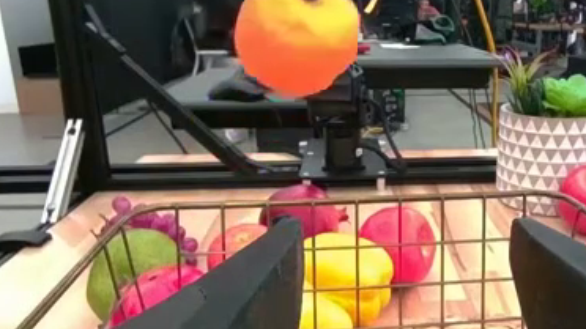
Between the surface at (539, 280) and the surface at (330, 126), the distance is 25.8in.
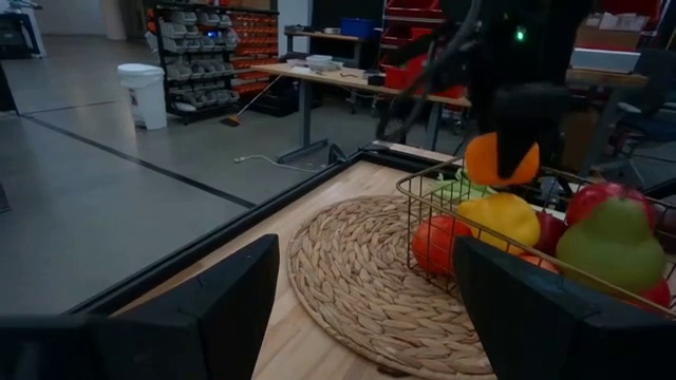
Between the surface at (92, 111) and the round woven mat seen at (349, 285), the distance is 190.2in.
